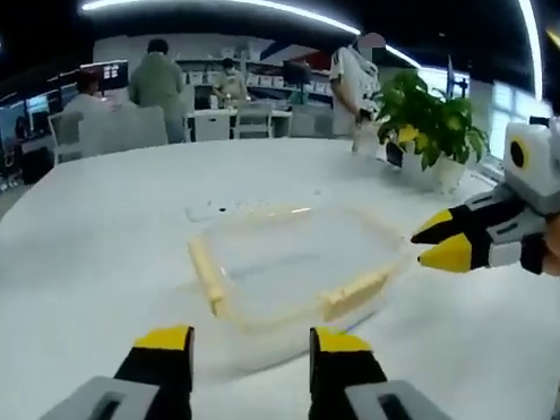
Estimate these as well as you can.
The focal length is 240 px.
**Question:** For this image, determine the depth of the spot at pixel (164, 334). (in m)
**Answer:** 0.088 m

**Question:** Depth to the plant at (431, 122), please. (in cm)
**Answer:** 49.1 cm

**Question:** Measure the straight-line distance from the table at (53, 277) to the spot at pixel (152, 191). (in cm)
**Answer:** 27.0 cm

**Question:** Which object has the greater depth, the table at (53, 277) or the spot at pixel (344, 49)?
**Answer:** the spot at pixel (344, 49)

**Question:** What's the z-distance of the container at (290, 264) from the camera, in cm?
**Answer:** 27.1 cm

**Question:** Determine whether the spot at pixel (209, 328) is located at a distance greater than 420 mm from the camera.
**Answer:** no

